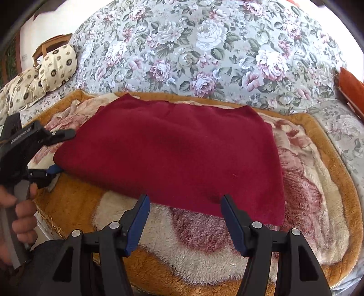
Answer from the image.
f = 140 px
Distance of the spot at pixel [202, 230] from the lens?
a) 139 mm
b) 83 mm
a

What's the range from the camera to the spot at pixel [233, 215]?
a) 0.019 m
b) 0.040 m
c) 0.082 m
c

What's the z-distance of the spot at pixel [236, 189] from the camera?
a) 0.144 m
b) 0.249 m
a

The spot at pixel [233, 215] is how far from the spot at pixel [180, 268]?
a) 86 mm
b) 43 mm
a

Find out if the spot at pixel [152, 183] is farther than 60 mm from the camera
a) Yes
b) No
a

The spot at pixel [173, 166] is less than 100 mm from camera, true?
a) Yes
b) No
b

